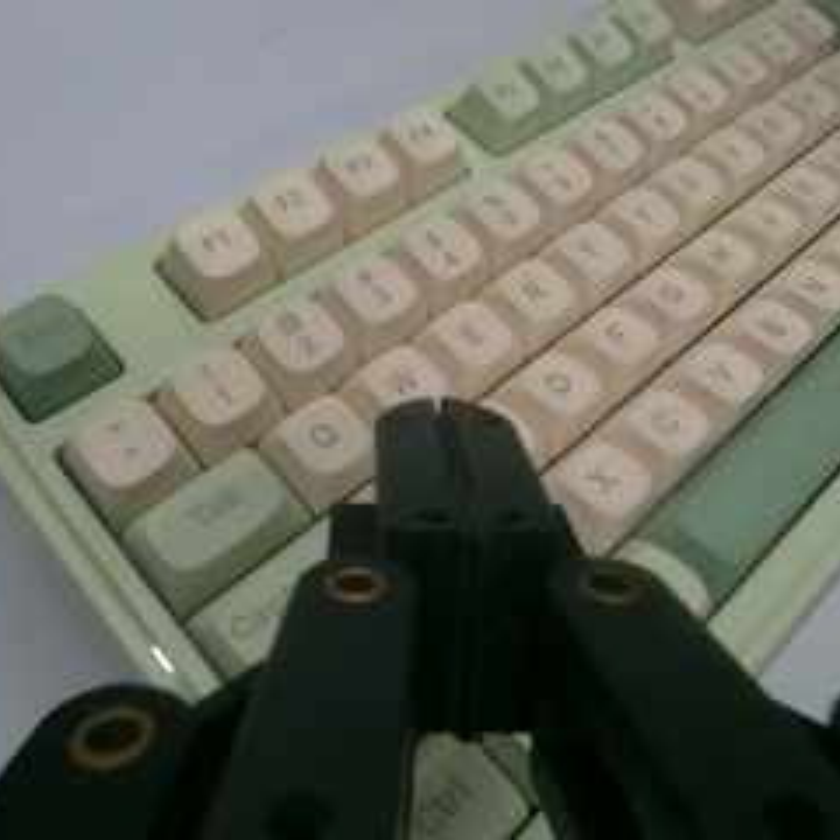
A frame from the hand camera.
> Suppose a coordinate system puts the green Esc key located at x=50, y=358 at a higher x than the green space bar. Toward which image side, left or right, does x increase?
left
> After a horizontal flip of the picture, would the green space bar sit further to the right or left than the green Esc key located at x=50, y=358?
left
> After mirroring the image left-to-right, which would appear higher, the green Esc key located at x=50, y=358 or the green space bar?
the green Esc key
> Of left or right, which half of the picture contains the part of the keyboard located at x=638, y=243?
right
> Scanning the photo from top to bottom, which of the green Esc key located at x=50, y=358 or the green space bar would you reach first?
the green Esc key
